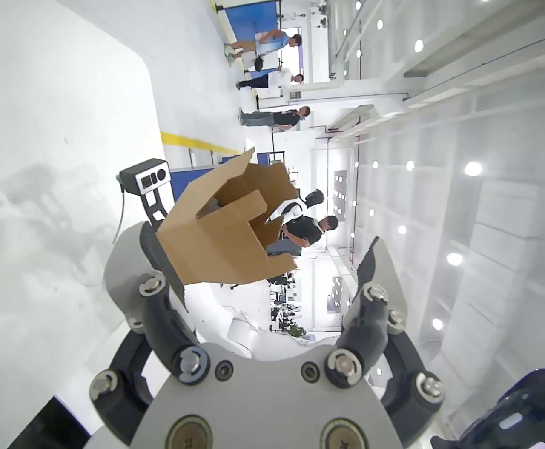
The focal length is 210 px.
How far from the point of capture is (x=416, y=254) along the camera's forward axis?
16.641 ft

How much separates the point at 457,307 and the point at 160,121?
20.342 ft

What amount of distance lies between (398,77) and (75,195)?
6420 mm

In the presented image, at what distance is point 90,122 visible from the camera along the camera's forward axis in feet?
1.178

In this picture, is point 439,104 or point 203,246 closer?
point 203,246

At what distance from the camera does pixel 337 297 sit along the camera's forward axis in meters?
7.014

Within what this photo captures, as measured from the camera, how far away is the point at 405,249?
5.400m

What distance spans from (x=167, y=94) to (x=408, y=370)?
2.390 meters

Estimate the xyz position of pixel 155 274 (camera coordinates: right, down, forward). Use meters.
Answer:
(-0.045, 0.018, 0.081)

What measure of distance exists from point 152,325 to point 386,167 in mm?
7012

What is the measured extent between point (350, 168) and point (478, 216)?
13.238 feet

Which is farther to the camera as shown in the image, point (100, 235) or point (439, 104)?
point (439, 104)

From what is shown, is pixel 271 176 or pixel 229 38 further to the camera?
pixel 229 38

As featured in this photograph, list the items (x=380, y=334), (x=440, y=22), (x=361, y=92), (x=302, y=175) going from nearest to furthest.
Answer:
1. (x=380, y=334)
2. (x=440, y=22)
3. (x=361, y=92)
4. (x=302, y=175)

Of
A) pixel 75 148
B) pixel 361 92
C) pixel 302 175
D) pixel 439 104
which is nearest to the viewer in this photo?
pixel 75 148

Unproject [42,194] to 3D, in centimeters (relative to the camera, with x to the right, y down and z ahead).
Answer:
(-32.9, -5.2, 27.8)

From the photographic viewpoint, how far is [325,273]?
7120 mm

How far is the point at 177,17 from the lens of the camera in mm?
1999

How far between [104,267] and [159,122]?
5.774ft

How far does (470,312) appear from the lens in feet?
12.568

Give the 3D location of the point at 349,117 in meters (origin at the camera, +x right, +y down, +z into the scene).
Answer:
(2.758, -3.677, 6.510)

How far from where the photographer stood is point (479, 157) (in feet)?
11.308

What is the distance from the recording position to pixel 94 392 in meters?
0.060
